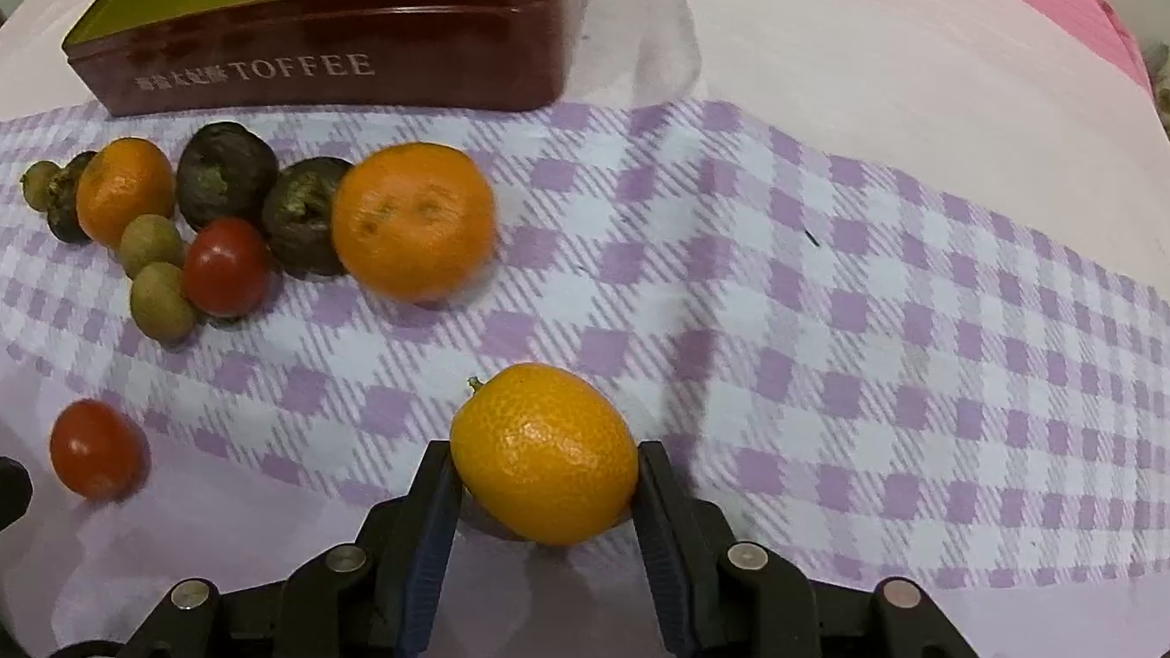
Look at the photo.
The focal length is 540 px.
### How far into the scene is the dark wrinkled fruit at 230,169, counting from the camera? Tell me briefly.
14 cm from the camera.

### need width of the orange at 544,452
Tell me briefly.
Best guess: 4 cm.

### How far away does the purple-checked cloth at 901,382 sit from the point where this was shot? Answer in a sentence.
It's about 14 cm away.

